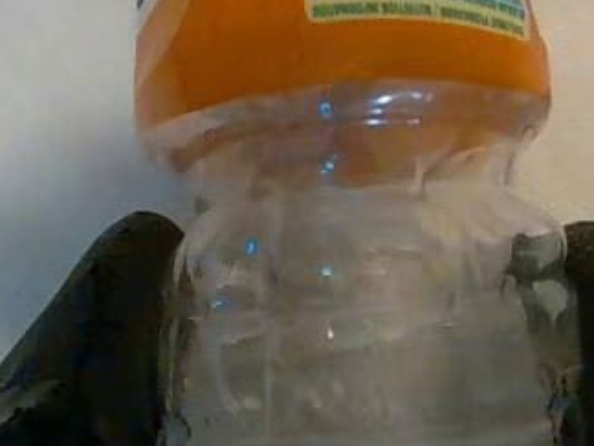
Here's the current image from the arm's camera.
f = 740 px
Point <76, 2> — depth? around 0.120 m
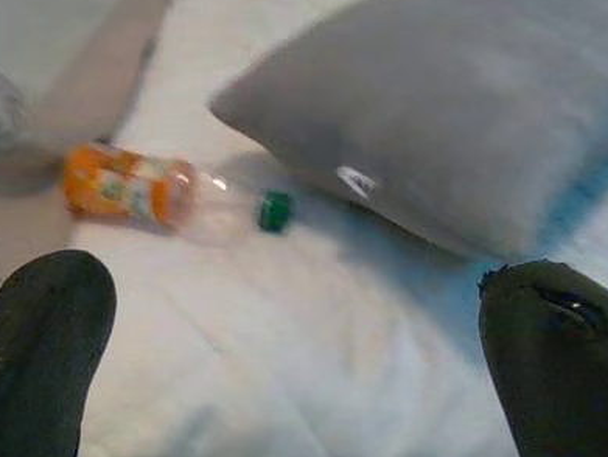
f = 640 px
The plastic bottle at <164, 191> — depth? around 0.473 m
